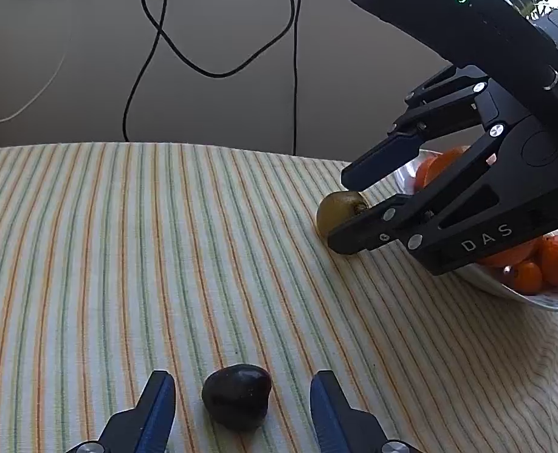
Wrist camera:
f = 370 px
**Question:** How far off is the kiwi at (334,209) from point (394,107) in inches?
**Answer:** 14.6 in

**Question:** Pick the nearer of point (259,213) and point (364,345).
**Answer:** point (364,345)

**Question:** How far does the camera sit from the kiwi at (334,209) in inches?
**Answer:** 8.2 in

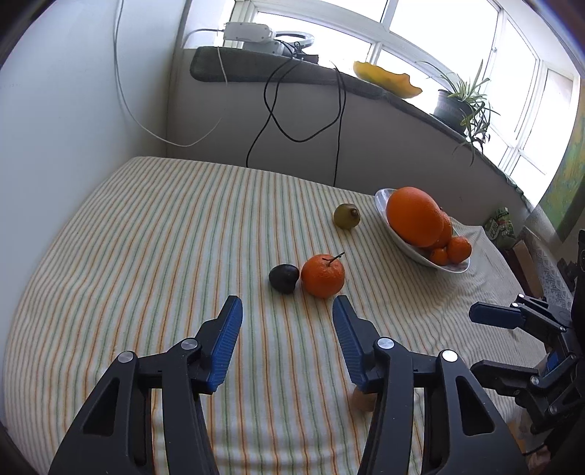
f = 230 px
**Question:** How far off is point (284,285) from the cloth at (146,238) in inches?
**Answer:** 5.5 in

**Question:** Pick the nearer of the green fruit at (346,216) and the cloth at (146,238).
**Answer:** the cloth

**Question:** How far does the camera sit from the tangerine at (323,276) in inches?
**Answer:** 6.9 in

